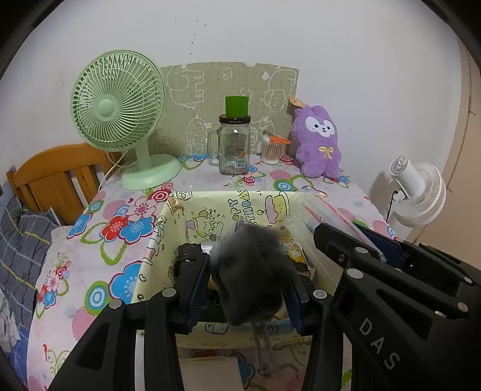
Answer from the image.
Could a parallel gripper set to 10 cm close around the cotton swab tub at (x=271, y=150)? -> Yes
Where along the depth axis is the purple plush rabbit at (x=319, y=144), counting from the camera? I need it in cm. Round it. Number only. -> 42
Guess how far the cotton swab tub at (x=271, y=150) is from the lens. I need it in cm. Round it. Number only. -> 48
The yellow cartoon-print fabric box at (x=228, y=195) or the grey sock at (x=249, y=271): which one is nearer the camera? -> grey sock
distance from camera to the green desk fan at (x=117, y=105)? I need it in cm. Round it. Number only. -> 23
